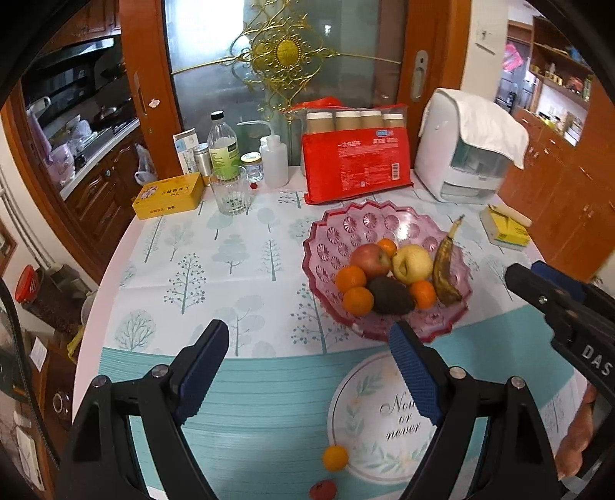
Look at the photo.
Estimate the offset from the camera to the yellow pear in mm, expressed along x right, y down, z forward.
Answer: [165, 5, 341]
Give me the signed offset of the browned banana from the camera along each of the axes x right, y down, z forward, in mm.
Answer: [221, 14, 330]
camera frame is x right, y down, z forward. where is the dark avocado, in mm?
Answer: [119, 48, 314]
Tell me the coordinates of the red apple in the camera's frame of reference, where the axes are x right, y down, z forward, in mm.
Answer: [97, 0, 351]
